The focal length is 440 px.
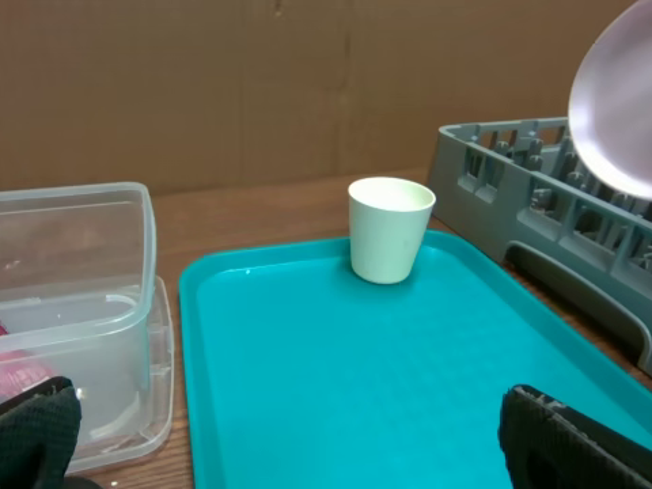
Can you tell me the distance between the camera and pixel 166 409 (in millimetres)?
281

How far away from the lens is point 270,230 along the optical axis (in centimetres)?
51.9

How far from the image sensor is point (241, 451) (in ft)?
0.875

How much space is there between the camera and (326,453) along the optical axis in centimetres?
27.1

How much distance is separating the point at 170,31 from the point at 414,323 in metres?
0.424

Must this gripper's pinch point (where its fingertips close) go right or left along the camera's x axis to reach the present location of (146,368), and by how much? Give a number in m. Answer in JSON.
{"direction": "left", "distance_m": 0.092}

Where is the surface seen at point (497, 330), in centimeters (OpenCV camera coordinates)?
(14.5, 7.3, 38.5)

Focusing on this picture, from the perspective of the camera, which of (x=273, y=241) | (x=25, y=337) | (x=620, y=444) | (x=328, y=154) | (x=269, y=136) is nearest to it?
(x=620, y=444)

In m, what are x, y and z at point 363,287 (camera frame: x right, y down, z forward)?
(0.035, 0.041, 0.426)

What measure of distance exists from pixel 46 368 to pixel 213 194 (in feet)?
1.362

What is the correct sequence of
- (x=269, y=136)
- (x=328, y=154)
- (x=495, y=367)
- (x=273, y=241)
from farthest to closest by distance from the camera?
1. (x=328, y=154)
2. (x=269, y=136)
3. (x=273, y=241)
4. (x=495, y=367)

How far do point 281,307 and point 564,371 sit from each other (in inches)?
9.01

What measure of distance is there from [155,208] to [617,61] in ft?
1.626

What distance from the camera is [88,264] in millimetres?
370

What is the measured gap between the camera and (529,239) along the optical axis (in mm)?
452

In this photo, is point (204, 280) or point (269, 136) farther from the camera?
point (269, 136)

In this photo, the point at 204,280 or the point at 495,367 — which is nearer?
the point at 495,367

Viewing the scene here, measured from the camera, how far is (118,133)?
1.751 feet

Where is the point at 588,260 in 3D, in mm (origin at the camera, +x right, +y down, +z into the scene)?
(227, 14, 398)

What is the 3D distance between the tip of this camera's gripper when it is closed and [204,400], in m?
0.222

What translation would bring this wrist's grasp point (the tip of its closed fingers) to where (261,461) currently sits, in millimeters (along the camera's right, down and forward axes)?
(-31, 97, 168)

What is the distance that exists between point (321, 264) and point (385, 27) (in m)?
0.353

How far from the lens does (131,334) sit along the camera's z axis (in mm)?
214

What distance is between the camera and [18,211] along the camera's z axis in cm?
32.9

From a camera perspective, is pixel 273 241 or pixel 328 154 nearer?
pixel 273 241

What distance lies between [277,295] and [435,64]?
1.469ft

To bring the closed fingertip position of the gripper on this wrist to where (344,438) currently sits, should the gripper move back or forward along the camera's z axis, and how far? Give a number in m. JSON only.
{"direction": "forward", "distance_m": 0.187}
